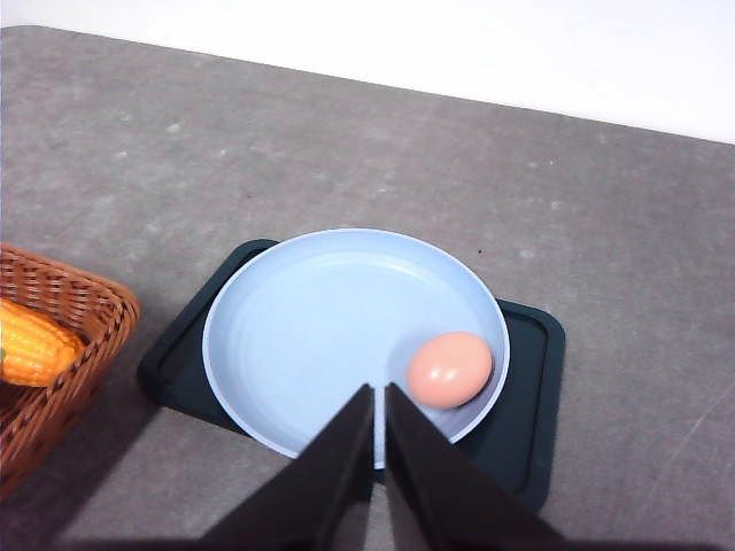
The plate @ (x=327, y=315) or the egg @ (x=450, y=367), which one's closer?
The egg
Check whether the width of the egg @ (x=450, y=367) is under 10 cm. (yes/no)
Yes
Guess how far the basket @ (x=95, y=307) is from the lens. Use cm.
Around 32.5 cm
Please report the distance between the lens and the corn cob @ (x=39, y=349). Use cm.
Around 30.4 cm
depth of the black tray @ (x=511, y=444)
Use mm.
Around 317 mm
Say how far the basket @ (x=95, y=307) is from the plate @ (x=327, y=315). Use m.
Around 0.150 m
